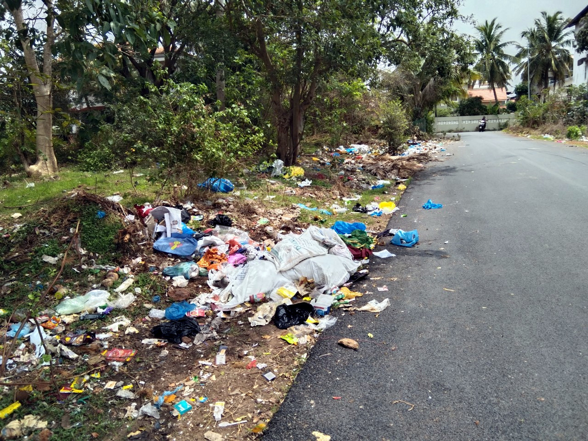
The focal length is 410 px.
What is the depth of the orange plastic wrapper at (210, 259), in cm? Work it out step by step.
Opposite edges: (215, 246), (200, 267)
True span ~ 33.7 cm
Span in pixels = sqrt((215 - 200)**2 + (267 - 246)**2) = 26 px
Depth = focal length * true span / span in pixels = 410 * 33.7 / 26 = 531.4 cm
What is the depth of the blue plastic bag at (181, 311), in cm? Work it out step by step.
Opposite edges: (165, 316), (196, 305)
True span ~ 33.8 cm
Span in pixels = sqrt((196 - 165)**2 + (316 - 305)**2) = 33 px
Depth = focal length * true span / span in pixels = 410 * 33.8 / 33 = 419.9 cm
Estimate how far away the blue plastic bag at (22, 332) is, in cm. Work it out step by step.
Opposite edges: (9, 327), (32, 329)
True span ~ 21.1 cm
Span in pixels = sqrt((32 - 9)**2 + (329 - 327)**2) = 23 px
Depth = focal length * true span / span in pixels = 410 * 21.1 / 23 = 376.1 cm
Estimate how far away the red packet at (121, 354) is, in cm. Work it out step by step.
Opposite edges: (101, 353), (134, 355)
True span ~ 27.6 cm
Span in pixels = sqrt((134 - 101)**2 + (355 - 353)**2) = 33 px
Depth = focal length * true span / span in pixels = 410 * 27.6 / 33 = 342.9 cm
